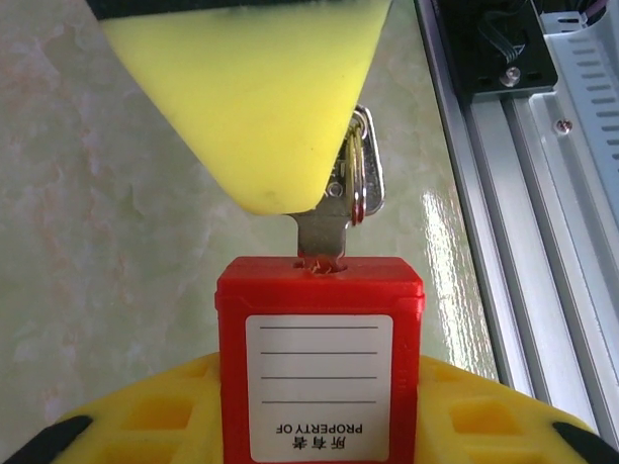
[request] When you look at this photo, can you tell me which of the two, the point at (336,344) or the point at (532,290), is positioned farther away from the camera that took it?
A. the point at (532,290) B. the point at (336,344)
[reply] A
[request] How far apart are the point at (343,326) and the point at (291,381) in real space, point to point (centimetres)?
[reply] 1.4 centimetres
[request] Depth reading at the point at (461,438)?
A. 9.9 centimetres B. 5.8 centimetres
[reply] B
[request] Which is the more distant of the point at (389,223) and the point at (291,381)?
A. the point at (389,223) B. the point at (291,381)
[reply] A
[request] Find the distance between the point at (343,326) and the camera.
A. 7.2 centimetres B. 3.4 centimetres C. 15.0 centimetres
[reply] A
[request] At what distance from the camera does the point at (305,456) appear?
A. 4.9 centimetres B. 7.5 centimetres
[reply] B
